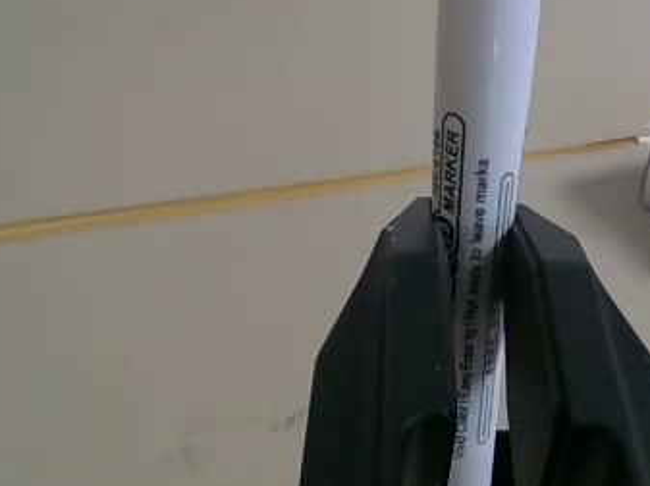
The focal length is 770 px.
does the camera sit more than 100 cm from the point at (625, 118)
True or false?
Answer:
False.
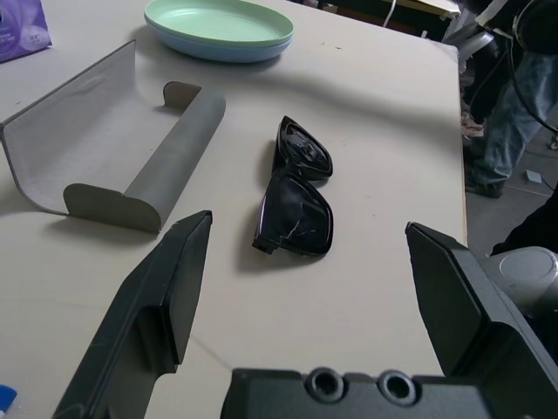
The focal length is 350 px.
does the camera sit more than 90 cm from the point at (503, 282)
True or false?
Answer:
False.
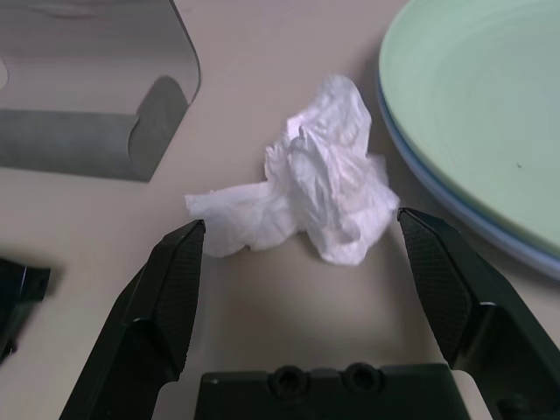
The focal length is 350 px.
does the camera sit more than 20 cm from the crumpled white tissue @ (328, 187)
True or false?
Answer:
False.
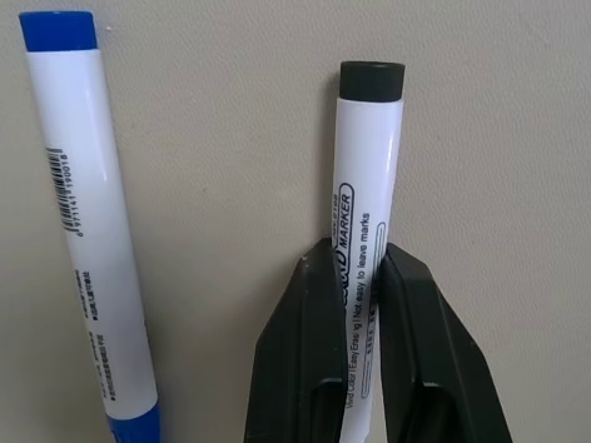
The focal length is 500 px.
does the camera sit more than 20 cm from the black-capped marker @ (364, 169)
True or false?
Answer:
False.
